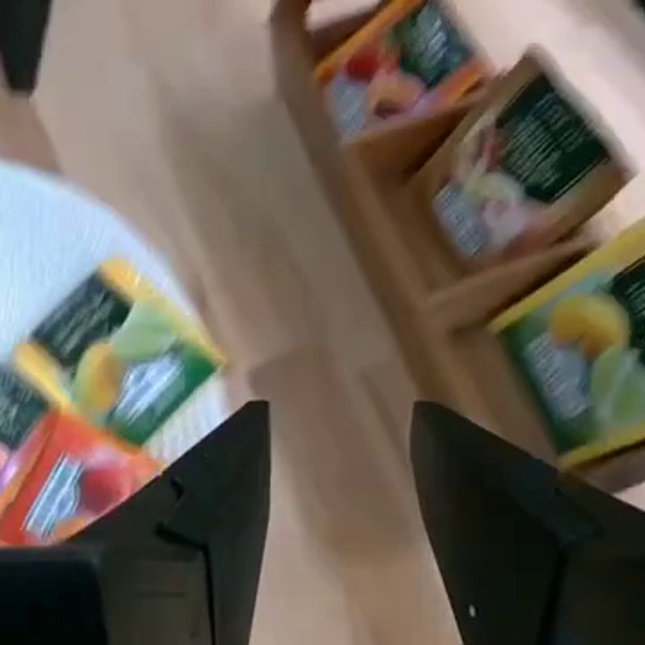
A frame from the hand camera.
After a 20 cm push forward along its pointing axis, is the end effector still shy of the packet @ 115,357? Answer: Nope.
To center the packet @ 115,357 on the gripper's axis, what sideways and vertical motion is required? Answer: Left: 9.1 cm and down: 4.9 cm.
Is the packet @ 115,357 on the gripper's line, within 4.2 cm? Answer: Nope.
